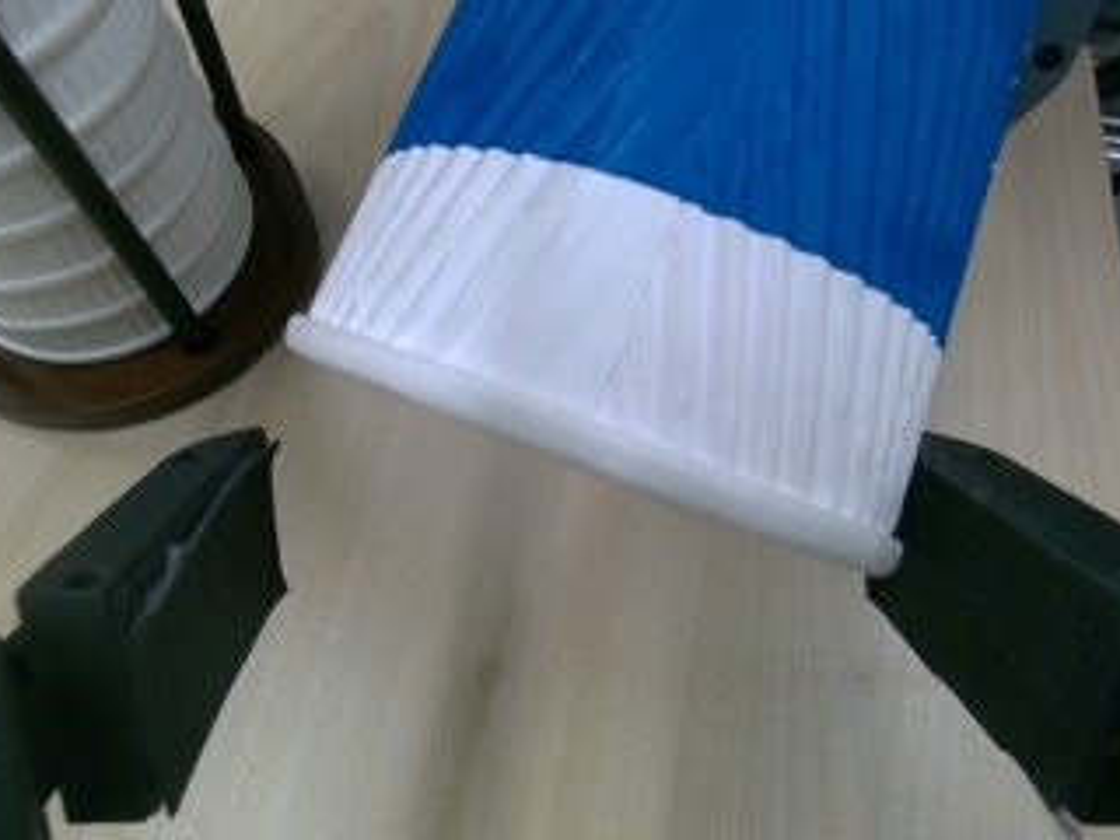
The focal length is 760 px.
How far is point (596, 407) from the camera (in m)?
0.060
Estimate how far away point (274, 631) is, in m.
0.171
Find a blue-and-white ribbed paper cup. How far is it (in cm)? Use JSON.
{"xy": [649, 267], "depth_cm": 6.2}
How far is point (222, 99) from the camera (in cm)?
19.9
